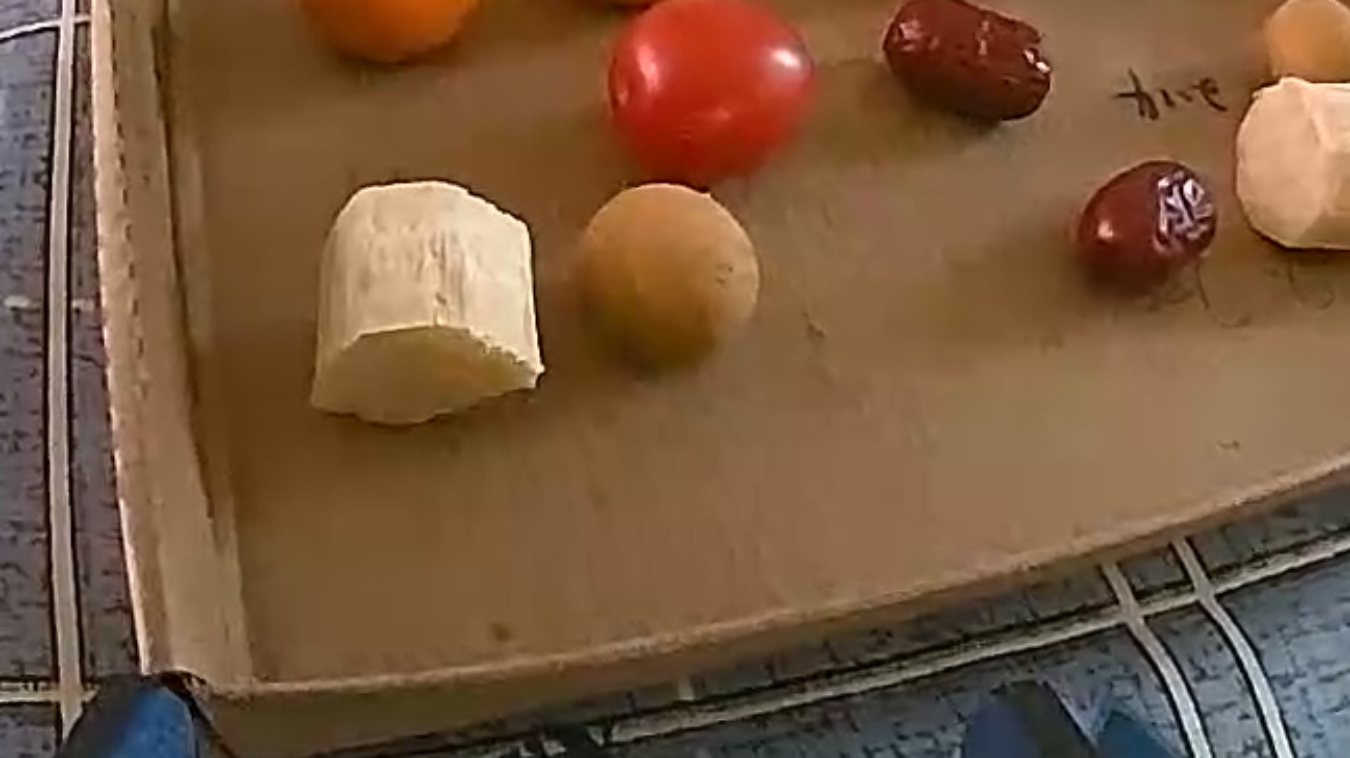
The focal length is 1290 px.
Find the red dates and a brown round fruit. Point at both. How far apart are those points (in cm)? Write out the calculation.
Red dates: pixel (967, 59), depth: about 22.3 cm
Brown round fruit: pixel (671, 271), depth: about 18.5 cm
Difference across the image: about 7.2 cm
Depth difference = 22.3 - 18.5 = 3.8 cm
Distance = sqrt(difference across the image^2 + depth difference^2) = sqrt(7.2^2 + 3.8^2) = 8.1 cm
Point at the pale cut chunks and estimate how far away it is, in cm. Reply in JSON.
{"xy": [426, 305], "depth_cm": 16.7}
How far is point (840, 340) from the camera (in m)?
0.203
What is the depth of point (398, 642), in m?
0.171
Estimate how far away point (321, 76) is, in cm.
23.2
